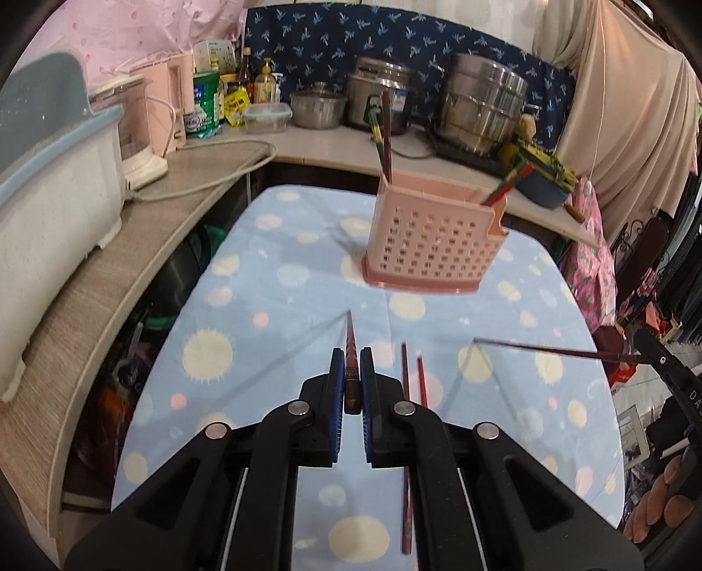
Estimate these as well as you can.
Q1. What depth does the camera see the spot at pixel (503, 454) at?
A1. 52 millimetres

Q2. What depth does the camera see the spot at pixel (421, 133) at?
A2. 932 millimetres

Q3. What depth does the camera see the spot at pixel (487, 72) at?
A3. 514 millimetres

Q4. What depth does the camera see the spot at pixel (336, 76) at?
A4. 874 millimetres

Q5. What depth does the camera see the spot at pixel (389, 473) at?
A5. 207 millimetres

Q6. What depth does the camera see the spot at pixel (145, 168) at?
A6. 366 millimetres

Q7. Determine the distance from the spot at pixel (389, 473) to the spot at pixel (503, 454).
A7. 203 millimetres

